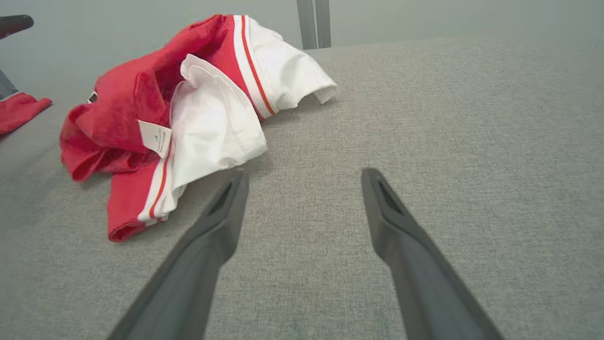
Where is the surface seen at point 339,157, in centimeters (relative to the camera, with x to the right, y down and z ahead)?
(3.3, -1.1, 25.0)

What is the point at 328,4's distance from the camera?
26.04 inches

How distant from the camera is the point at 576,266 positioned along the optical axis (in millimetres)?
175

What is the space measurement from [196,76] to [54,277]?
194mm

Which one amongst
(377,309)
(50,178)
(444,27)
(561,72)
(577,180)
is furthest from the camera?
(444,27)

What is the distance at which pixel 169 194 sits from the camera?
21.2 centimetres

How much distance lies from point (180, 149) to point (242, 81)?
9.1cm

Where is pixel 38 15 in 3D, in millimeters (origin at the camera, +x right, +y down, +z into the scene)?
(-717, -419, 700)

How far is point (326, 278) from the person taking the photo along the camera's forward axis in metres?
0.187

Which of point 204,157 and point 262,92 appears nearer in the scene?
point 204,157

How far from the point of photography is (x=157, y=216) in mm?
209

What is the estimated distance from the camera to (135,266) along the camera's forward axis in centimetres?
20.6

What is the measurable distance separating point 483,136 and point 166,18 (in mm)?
770

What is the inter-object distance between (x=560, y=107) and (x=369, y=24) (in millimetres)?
519

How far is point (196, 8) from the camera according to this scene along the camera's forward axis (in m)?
0.677

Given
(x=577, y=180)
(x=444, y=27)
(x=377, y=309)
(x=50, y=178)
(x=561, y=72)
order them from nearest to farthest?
(x=377, y=309)
(x=577, y=180)
(x=50, y=178)
(x=561, y=72)
(x=444, y=27)

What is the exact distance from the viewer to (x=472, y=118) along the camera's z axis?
0.880 ft

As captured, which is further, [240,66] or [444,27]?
[444,27]

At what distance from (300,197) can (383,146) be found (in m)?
0.089

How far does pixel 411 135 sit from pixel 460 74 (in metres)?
0.133

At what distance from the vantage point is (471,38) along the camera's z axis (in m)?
0.414

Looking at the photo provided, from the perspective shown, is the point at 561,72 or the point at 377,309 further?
the point at 561,72

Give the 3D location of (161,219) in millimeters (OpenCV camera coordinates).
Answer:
(-110, 38, 220)
